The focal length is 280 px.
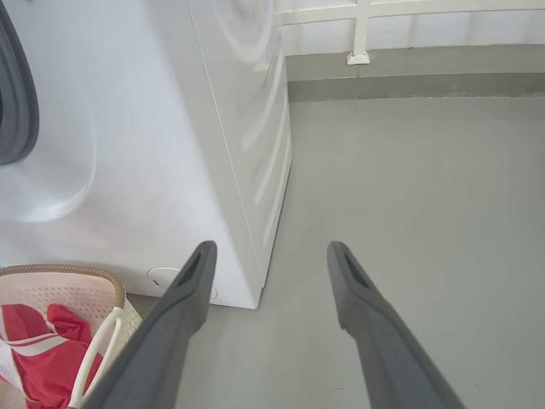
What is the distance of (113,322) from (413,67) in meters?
0.97

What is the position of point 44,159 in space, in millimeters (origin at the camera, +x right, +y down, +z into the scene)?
(-239, -47, 276)

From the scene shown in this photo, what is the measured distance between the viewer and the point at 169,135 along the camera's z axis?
20.4cm

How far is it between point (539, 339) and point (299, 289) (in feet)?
1.05

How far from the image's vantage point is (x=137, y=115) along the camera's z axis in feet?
0.64

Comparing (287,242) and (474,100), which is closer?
(287,242)

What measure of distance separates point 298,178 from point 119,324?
454 mm

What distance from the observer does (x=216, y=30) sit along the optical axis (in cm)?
22.3

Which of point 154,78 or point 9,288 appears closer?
point 154,78

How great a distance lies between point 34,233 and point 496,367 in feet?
2.05

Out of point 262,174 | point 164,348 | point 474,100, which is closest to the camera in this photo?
point 164,348

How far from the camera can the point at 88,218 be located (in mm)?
310

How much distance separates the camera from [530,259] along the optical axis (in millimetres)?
439

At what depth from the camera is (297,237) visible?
20.77 inches

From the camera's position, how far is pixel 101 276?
367mm

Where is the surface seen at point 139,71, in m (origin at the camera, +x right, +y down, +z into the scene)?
(-0.085, -0.085, 0.172)

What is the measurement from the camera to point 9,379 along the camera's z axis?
294mm

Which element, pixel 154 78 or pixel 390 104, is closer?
pixel 154 78

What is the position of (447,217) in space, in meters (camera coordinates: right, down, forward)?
(0.321, 0.025, 0.519)

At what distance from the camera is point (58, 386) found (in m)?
0.28

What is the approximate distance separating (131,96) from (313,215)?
0.43m

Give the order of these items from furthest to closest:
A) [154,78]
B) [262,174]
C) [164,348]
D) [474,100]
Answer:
[474,100], [262,174], [154,78], [164,348]

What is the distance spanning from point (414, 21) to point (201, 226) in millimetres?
1015
